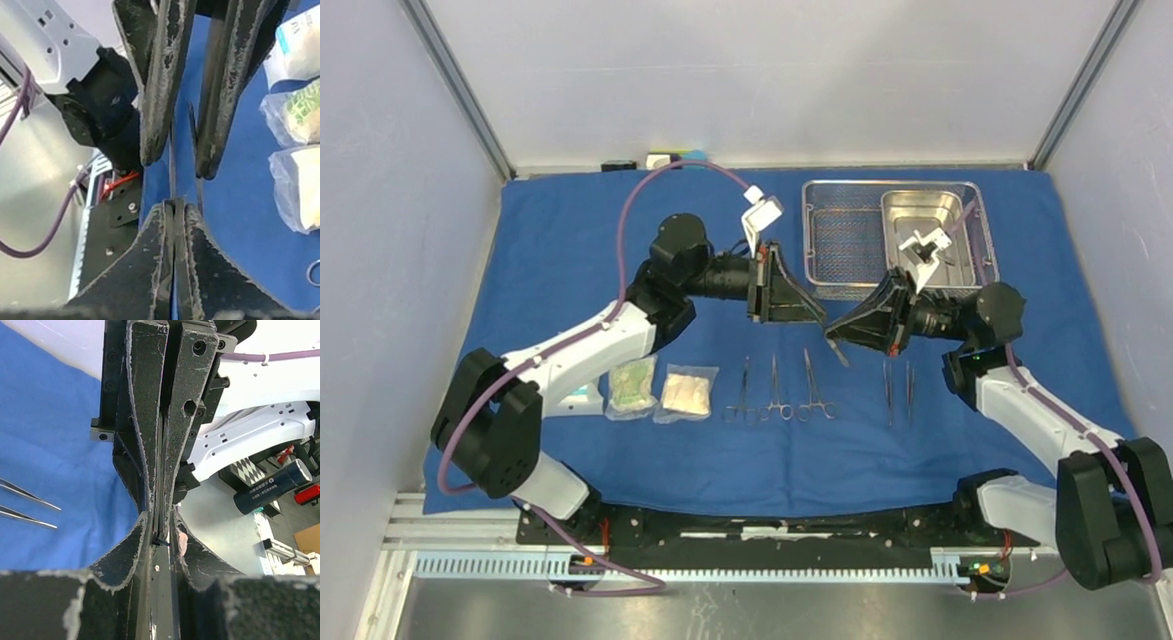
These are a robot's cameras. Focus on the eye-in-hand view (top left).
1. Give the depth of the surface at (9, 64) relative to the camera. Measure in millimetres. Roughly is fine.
789 mm.
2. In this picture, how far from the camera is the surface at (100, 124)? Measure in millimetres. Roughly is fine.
558 mm.
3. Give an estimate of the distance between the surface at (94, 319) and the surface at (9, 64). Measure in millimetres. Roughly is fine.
798 mm.
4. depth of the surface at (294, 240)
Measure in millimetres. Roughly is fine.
440 mm.
